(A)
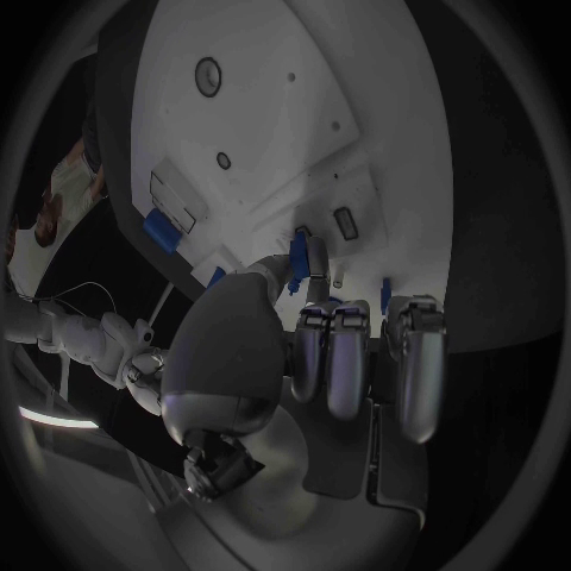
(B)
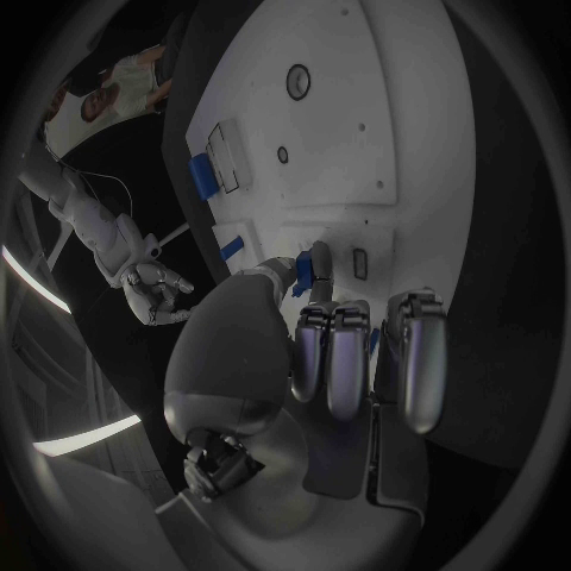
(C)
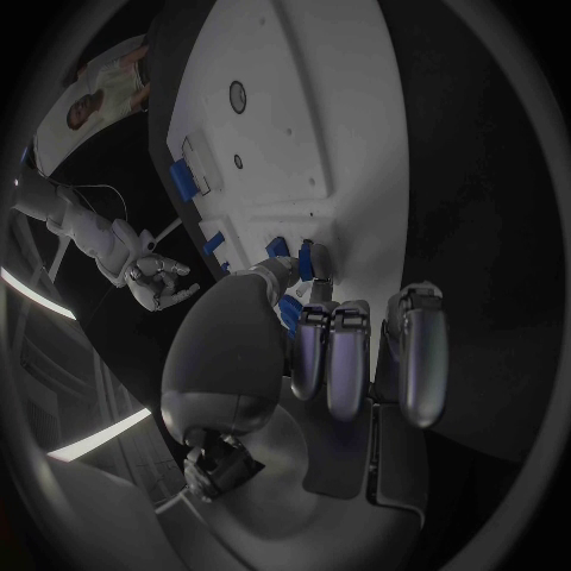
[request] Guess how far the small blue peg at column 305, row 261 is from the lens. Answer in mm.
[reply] 129
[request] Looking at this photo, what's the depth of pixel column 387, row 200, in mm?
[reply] 83
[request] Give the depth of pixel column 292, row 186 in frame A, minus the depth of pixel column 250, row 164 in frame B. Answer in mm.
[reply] -54
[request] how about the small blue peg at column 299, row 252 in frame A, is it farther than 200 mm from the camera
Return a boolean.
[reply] False
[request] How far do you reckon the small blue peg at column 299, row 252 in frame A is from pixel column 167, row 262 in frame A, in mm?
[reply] 447
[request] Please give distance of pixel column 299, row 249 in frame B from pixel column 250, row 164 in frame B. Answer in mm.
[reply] 101
